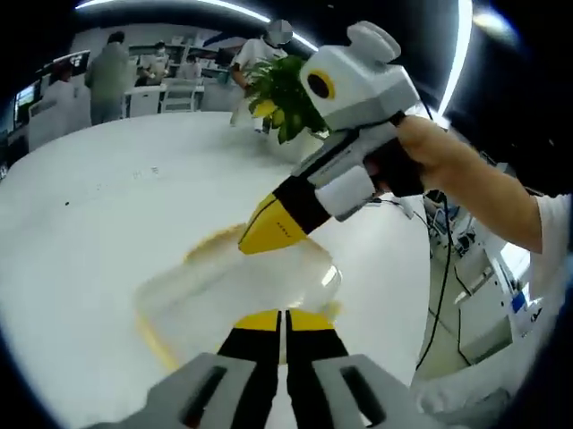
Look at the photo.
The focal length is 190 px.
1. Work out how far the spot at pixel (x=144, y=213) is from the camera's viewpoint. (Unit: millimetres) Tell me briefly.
The estimated depth of the spot at pixel (x=144, y=213) from the camera is 232 millimetres.
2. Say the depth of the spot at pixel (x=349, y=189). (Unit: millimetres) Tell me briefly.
The distance between the lens and the spot at pixel (x=349, y=189) is 97 millimetres.
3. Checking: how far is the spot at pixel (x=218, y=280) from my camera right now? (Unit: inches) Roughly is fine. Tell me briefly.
The range from the camera to the spot at pixel (x=218, y=280) is 8 inches.
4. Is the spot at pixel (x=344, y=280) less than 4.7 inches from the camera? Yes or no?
no
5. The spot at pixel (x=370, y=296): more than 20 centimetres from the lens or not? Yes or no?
yes
